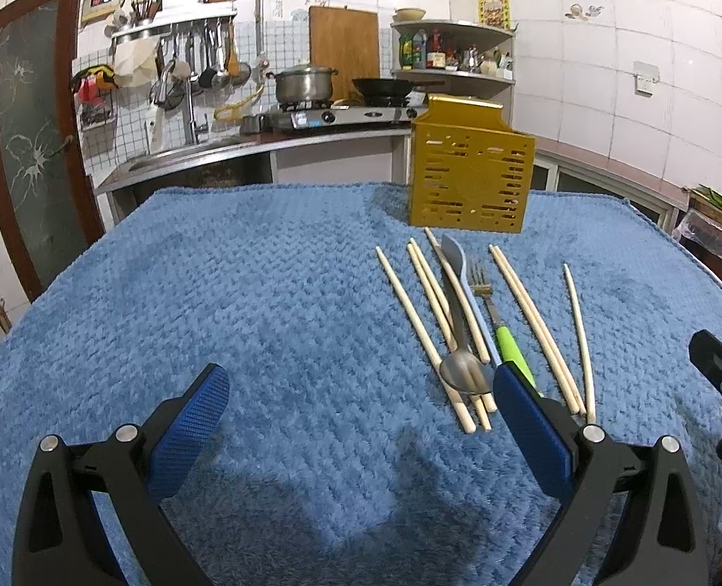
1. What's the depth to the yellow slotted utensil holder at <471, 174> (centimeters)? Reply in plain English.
The distance between the lens and the yellow slotted utensil holder at <471, 174> is 34.9 centimetres.
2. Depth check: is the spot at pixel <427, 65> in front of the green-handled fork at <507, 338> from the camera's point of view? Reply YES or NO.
NO
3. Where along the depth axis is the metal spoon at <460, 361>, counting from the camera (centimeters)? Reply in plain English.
In camera coordinates, the metal spoon at <460, 361> has a depth of 19.1 centimetres.
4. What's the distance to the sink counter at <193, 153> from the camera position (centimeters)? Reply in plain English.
The depth of the sink counter at <193, 153> is 94.8 centimetres.
